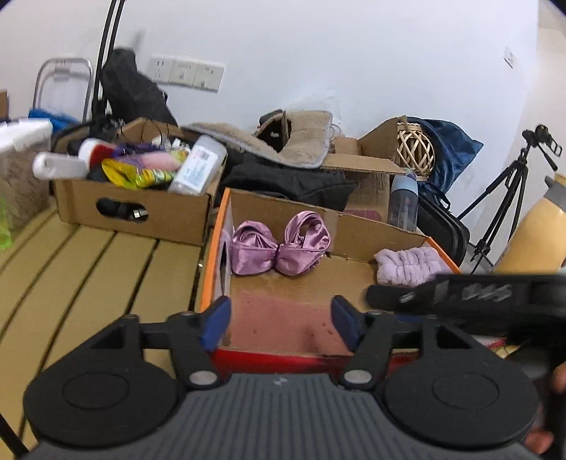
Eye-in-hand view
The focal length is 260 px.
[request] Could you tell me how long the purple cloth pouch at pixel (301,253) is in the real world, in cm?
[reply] 7.6
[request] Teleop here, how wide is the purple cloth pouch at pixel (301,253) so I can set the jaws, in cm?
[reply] 5.1
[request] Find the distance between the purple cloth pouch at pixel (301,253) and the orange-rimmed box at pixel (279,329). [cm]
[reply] 9.1
